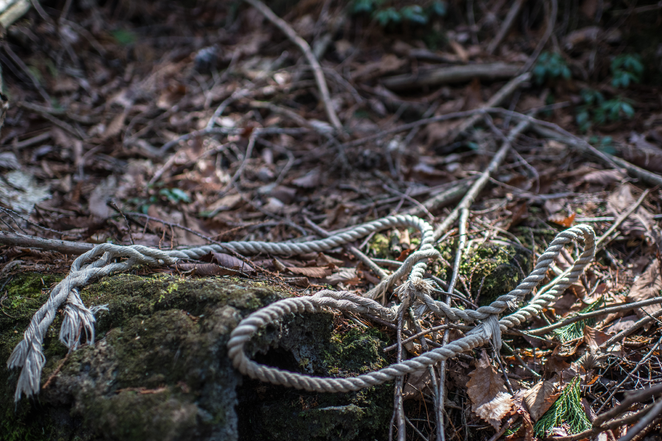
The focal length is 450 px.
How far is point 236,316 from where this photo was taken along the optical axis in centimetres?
152

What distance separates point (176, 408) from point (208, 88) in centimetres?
357

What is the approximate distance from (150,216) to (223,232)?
470 millimetres

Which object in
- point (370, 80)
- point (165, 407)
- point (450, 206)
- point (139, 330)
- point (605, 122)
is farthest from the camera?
point (370, 80)

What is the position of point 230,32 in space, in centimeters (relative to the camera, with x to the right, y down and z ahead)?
(-114, -213, 516)

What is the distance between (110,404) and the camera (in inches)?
55.7

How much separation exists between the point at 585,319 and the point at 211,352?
163cm

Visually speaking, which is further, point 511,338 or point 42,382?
point 511,338

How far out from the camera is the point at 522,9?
4259 millimetres

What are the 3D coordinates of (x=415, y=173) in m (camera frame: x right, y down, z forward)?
(0.61, -0.34, 3.20)

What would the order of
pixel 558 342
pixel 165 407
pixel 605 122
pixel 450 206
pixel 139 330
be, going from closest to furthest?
pixel 165 407 → pixel 139 330 → pixel 558 342 → pixel 450 206 → pixel 605 122

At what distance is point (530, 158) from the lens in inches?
126

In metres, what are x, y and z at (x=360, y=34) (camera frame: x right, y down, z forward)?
(0.30, -1.87, 4.54)

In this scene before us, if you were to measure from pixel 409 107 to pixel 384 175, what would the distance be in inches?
40.7

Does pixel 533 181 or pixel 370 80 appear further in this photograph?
pixel 370 80

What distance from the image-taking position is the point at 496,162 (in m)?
3.06

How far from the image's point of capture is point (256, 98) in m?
4.17

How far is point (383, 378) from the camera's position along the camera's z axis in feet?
5.20

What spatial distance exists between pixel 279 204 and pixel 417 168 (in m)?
1.03

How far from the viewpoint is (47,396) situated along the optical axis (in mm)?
1514

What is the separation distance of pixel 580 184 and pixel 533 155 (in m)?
0.48

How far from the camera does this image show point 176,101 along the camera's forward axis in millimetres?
4166

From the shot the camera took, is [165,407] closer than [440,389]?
Yes
